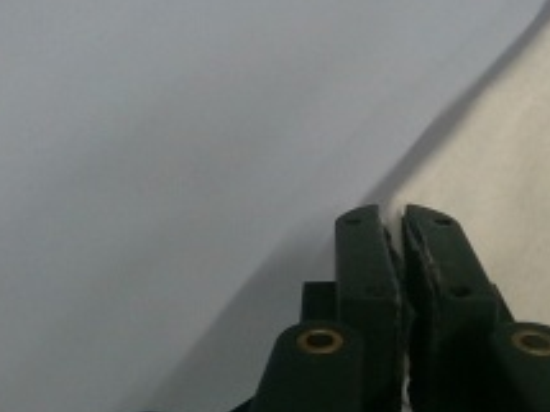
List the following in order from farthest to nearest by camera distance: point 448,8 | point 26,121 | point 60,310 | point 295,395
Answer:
point 448,8 → point 26,121 → point 60,310 → point 295,395

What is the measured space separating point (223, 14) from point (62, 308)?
0.087 m

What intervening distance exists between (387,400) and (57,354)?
0.066 meters

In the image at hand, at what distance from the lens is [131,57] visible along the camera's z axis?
145 mm

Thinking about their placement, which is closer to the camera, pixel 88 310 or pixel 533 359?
pixel 533 359

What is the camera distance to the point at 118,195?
12.6cm

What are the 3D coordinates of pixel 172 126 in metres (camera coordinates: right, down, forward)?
(-0.023, -0.019, 0.135)

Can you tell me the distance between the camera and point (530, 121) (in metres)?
0.128

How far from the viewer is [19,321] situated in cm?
11.2

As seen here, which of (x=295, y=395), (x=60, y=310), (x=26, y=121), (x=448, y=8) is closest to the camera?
(x=295, y=395)

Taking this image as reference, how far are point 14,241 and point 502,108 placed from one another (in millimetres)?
112

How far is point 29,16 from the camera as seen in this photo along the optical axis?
0.152 meters

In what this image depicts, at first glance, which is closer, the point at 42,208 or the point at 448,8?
the point at 42,208

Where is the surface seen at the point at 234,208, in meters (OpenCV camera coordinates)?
(-0.009, 0.001, 0.124)

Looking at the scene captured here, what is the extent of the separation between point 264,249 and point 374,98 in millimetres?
50

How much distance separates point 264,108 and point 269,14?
33mm

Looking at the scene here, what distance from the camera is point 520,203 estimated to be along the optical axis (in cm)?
11.4

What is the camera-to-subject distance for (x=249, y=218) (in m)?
0.123

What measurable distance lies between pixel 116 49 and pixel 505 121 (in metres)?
0.098

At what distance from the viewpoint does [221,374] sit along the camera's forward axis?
0.350ft

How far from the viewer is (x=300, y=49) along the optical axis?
0.486 ft

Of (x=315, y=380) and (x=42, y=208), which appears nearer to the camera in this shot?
(x=315, y=380)

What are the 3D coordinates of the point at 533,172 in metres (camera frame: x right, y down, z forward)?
(0.058, -0.008, 0.119)
